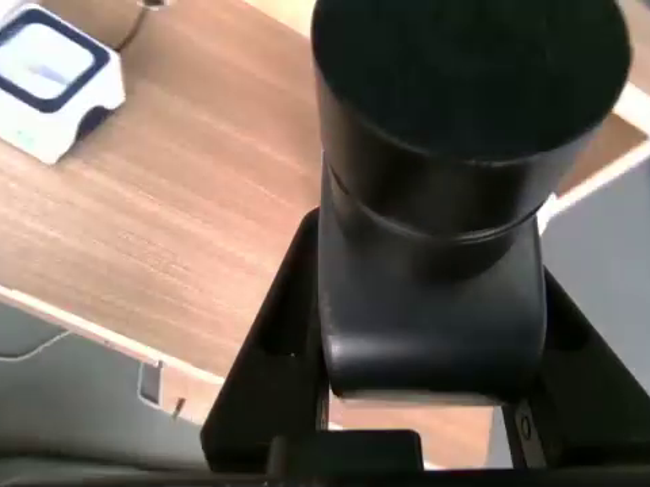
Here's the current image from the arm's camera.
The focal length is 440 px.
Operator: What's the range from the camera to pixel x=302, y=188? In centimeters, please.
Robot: About 49.9 cm.
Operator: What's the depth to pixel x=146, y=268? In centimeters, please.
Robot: Its depth is about 41.2 cm.
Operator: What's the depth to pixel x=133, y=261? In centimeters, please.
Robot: Estimated at 41.1 cm.
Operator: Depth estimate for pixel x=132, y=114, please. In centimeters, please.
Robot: 46.3 cm or so.
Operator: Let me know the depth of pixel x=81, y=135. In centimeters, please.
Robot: Around 43.4 cm.
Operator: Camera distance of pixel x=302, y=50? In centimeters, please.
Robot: 56.7 cm.
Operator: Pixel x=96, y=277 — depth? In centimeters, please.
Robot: Somewhere near 39.7 cm.
